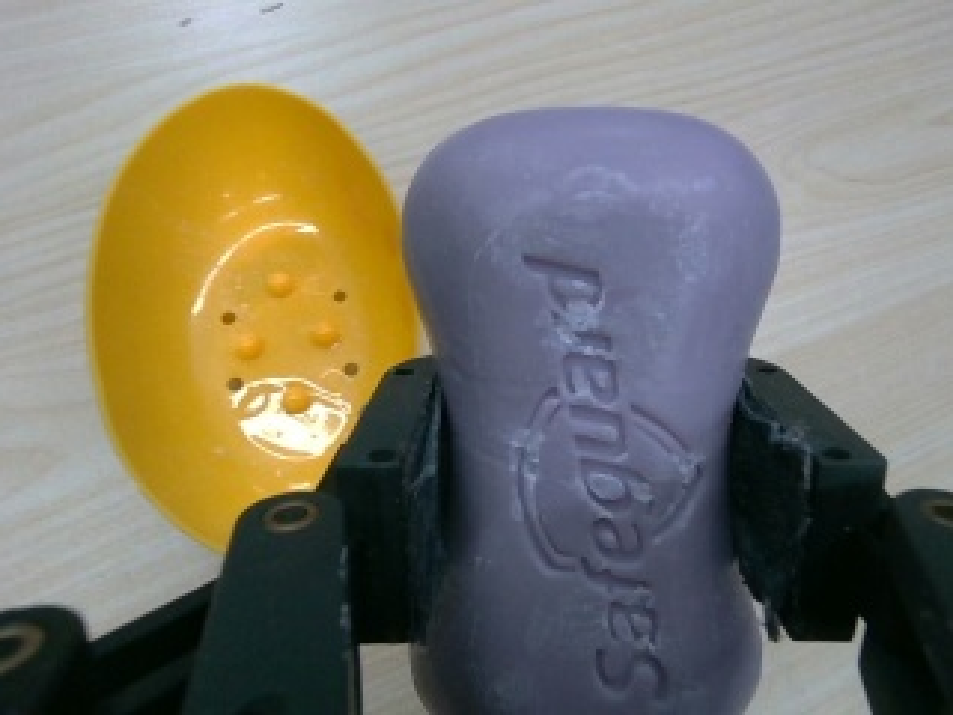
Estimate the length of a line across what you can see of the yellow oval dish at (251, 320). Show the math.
True span ≈ 9.7 cm
Edges: (123, 455), (356, 142)
Span in the image = √((356 - 123)² + (455 - 142)²) = 390 px
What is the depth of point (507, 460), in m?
0.074
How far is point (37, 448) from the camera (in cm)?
18.9
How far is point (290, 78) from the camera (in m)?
0.244
